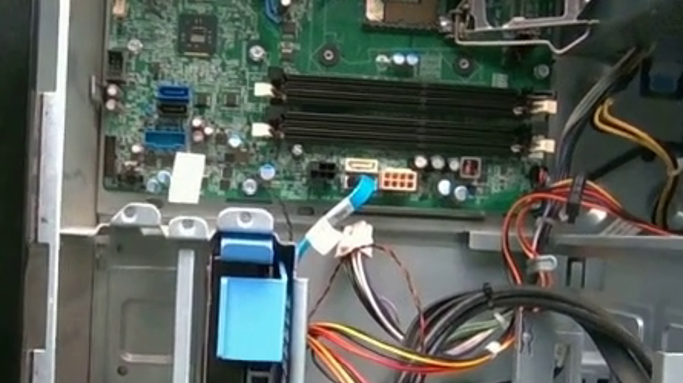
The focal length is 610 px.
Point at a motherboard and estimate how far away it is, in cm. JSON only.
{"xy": [287, 16], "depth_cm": 32.6}
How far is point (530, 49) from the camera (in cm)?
32.9
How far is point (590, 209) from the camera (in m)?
0.32
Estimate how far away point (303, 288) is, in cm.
20.1
